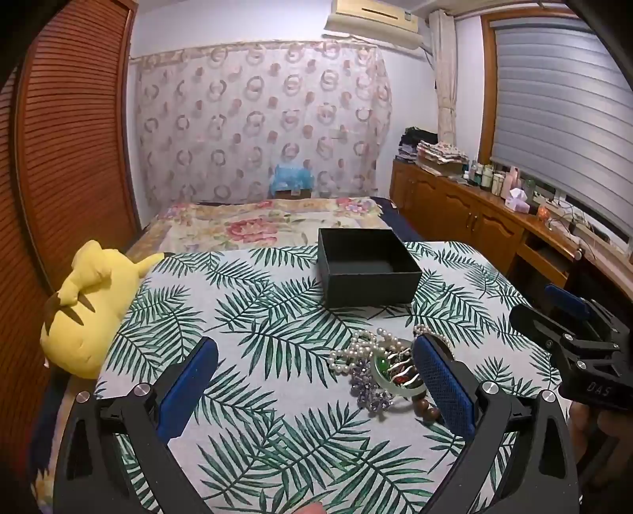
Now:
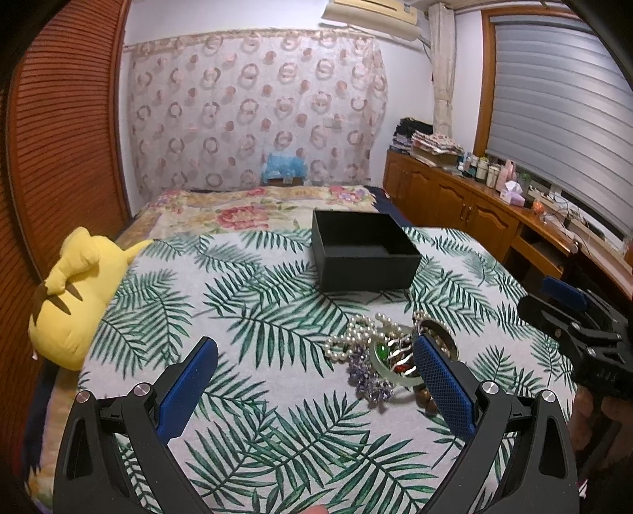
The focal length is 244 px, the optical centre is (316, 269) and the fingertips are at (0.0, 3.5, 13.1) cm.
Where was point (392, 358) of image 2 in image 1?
[392, 370]
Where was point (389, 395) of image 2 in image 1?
[388, 405]
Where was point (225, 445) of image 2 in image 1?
[235, 449]
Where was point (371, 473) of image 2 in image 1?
[370, 477]
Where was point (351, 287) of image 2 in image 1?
[354, 303]
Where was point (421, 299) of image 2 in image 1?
[422, 313]
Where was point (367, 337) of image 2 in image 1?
[368, 351]
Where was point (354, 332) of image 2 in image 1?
[357, 346]
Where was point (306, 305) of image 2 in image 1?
[312, 320]
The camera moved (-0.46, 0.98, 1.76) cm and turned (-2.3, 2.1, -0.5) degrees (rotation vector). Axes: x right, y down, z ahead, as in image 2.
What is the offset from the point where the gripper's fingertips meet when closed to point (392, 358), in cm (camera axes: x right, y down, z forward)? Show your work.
In image 1: (392, 370)
Lens distortion: too large to triangulate
Depth ≈ 21.7 cm
Right of the camera ≈ 7.3 cm
Down from the camera ≈ 8.6 cm
Offset = (right, down, depth) − fingertips = (7.3, 8.6, 21.7) − (0.0, 3.5, 13.1) = (7.3, 5.1, 8.6) cm
Between the fingers? no
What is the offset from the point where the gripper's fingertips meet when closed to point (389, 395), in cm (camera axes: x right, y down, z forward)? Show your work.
In image 1: (388, 405)
Lens distortion: too large to triangulate
Depth ≈ 18.3 cm
Right of the camera ≈ 6.3 cm
Down from the camera ≈ 10.9 cm
Offset = (right, down, depth) − fingertips = (6.3, 10.9, 18.3) − (0.0, 3.5, 13.1) = (6.3, 7.4, 5.2) cm
Between the fingers? no
